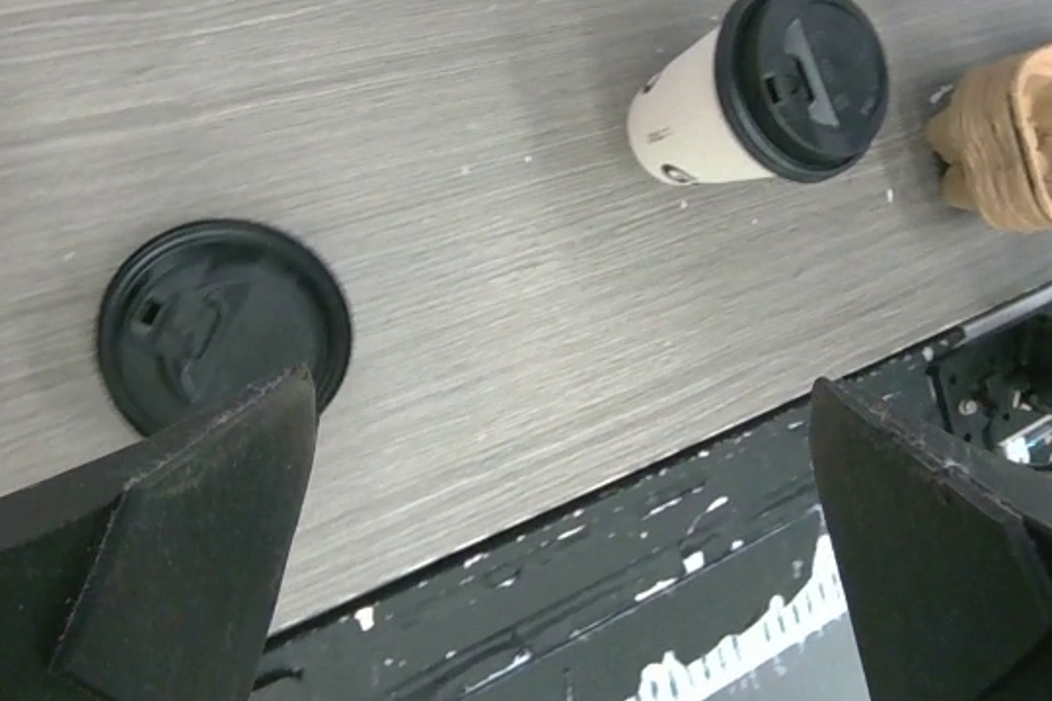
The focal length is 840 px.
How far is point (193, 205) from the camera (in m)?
0.360
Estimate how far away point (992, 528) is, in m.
0.086
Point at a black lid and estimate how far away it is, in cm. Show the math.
Pixel: (221, 314)
Opposite edges: (99, 339), (343, 303)
Span in the image = √((343 - 99)² + (339 - 303)²) = 247 px
True span ≈ 9.0 cm
Depth = focal length · true span / span in the image = 840 · 9.0 / 247 = 30.6 cm
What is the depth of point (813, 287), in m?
0.509
